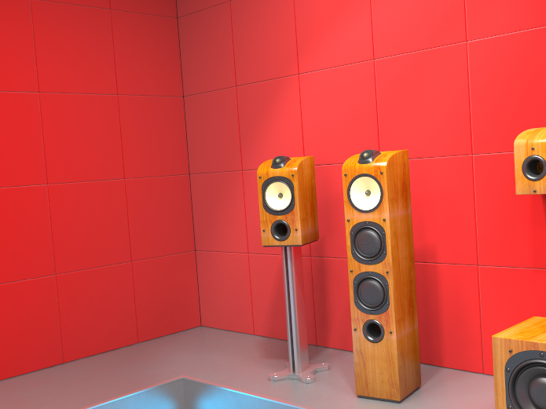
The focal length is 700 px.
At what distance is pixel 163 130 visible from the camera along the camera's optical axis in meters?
4.37

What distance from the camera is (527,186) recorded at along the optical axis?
272 centimetres

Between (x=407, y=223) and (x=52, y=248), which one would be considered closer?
(x=407, y=223)

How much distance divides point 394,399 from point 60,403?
150 cm

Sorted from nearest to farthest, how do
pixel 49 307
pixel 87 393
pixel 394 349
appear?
pixel 394 349, pixel 87 393, pixel 49 307

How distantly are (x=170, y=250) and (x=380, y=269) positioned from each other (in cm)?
189

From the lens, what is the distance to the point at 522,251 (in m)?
3.00

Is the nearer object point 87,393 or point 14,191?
point 87,393

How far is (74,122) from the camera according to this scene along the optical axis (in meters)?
3.93

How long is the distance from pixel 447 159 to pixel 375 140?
1.34 feet

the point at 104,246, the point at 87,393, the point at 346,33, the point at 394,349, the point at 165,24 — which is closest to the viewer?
the point at 394,349

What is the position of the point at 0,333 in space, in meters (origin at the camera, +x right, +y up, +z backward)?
(-1.42, -0.67, -3.60)

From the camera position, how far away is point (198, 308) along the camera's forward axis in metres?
4.55

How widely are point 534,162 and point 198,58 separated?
2320mm

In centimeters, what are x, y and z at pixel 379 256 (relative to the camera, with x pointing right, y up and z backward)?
(43, -21, -285)

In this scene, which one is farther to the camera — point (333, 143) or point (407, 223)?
point (333, 143)

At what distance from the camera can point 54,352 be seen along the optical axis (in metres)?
3.82

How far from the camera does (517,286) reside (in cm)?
302

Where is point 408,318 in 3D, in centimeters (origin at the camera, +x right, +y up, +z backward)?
(57, -48, -295)

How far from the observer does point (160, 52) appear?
4.37 m

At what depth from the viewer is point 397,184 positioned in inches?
114

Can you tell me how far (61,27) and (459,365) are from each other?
2.76 metres

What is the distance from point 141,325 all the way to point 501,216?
2260 mm
